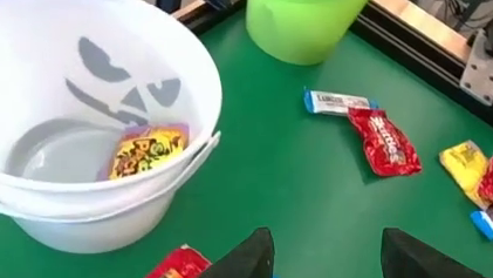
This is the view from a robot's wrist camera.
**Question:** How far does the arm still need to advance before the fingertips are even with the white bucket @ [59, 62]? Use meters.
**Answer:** 0.172 meters

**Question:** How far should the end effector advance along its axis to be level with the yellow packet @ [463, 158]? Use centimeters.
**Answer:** 33.1 centimeters

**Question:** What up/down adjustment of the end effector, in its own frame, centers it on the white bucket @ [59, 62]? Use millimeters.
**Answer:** up by 44 millimeters

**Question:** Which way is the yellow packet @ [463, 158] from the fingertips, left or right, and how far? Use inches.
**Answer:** right by 7.2 inches

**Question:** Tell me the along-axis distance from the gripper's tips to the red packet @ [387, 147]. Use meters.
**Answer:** 0.296 meters

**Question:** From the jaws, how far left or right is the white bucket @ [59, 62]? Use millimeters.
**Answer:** left by 174 millimeters

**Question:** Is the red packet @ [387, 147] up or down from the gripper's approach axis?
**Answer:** down

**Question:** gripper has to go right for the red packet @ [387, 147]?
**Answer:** yes

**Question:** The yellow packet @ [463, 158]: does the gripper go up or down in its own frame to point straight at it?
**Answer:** down

